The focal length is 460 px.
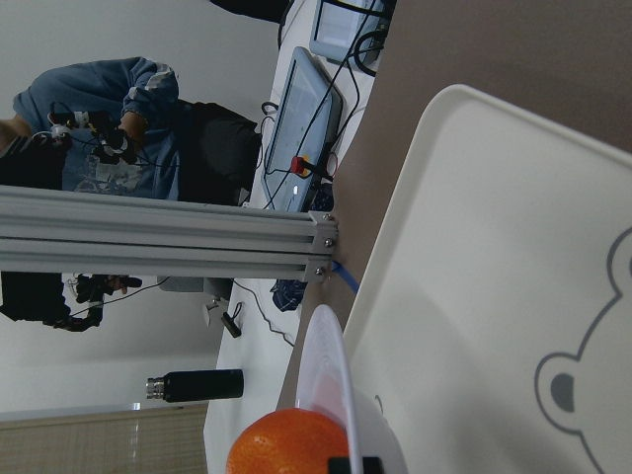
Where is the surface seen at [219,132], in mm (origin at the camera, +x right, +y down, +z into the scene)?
(-291, -307, 1362)

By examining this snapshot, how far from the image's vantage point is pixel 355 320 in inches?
15.31

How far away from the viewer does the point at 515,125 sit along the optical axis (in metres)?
0.253

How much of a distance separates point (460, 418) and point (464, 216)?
0.403 ft

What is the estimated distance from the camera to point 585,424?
7.99 inches

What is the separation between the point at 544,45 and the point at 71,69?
4.923 ft

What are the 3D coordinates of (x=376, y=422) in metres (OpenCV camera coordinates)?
(0.025, 0.078, 0.190)

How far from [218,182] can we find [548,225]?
1285 mm

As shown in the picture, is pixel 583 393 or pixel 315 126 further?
pixel 315 126

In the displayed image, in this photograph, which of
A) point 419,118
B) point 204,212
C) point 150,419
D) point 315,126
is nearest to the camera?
point 419,118

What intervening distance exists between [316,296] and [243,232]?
114 mm

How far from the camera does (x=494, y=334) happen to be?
25.7 cm

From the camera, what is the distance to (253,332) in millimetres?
1097

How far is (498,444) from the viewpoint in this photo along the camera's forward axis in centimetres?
24.8

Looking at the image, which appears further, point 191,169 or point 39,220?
point 191,169

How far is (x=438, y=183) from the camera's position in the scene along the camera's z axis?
0.312m

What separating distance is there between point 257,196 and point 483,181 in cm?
90.4

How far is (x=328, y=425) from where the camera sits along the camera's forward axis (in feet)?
0.641

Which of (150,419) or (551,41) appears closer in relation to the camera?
(551,41)

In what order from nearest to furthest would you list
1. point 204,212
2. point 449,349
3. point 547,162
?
point 547,162 → point 449,349 → point 204,212

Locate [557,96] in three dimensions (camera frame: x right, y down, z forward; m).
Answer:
(0.121, -0.070, 0.230)

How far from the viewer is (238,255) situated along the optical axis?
42.9cm

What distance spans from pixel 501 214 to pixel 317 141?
50.2cm
